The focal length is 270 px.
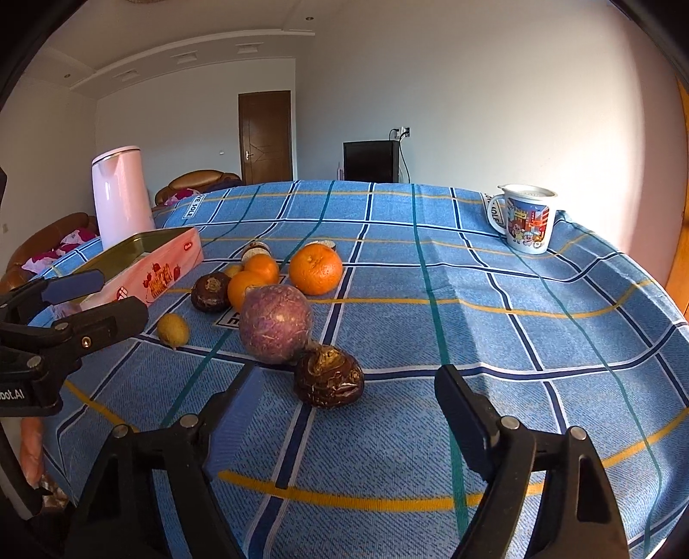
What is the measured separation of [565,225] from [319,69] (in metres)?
3.54

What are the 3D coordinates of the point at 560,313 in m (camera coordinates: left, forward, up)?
(-0.213, 0.202, -0.017)

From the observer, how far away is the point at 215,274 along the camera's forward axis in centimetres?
21.7

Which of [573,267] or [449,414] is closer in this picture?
[449,414]

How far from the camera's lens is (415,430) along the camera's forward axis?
0.12 metres

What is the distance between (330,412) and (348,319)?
0.275 feet

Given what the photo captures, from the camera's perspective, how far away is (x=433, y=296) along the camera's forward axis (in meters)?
0.22

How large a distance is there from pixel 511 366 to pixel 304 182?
48.9 centimetres

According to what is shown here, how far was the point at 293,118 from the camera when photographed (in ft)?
12.11

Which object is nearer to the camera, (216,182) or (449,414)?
(449,414)

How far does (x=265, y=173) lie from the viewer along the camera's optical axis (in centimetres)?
398.6

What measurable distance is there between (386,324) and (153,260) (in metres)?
0.24

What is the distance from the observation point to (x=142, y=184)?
392 millimetres

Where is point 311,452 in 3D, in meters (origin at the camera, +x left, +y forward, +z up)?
(0.017, 0.110, -0.075)

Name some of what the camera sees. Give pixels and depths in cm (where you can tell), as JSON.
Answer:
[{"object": "purple round fruit", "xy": [276, 325], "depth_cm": 13.8}, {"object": "pink kettle", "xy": [121, 194]}, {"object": "printed enamel mug", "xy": [528, 219], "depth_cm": 31.4}, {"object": "small yellow-brown fruit", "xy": [173, 330], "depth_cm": 16.3}, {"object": "open pink tin box", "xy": [147, 262], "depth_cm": 21.5}]

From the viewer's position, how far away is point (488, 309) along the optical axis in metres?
0.21

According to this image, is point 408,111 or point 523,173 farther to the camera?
point 408,111

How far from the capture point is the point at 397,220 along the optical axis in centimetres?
42.2
